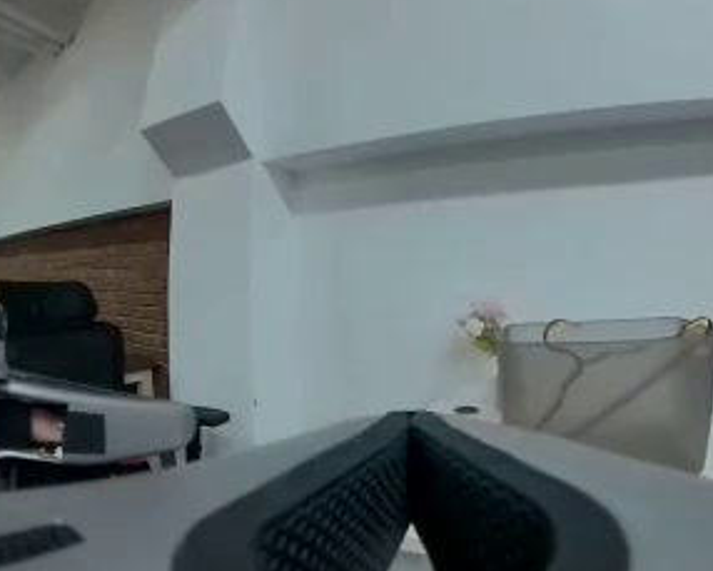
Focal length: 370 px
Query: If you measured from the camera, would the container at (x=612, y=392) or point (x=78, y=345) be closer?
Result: The container at (x=612, y=392) is nearer the lens.
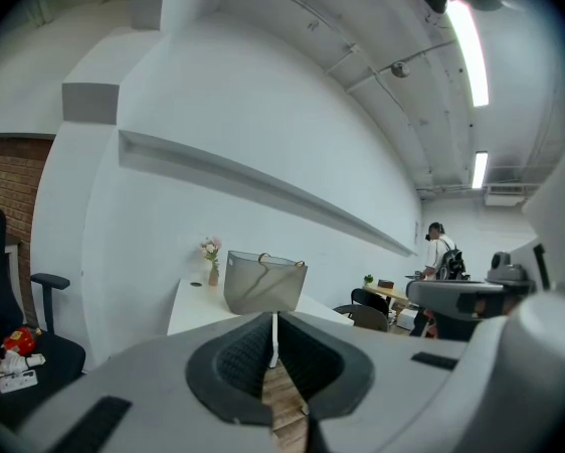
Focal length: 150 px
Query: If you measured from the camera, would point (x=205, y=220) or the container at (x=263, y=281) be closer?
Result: The container at (x=263, y=281) is nearer the lens.
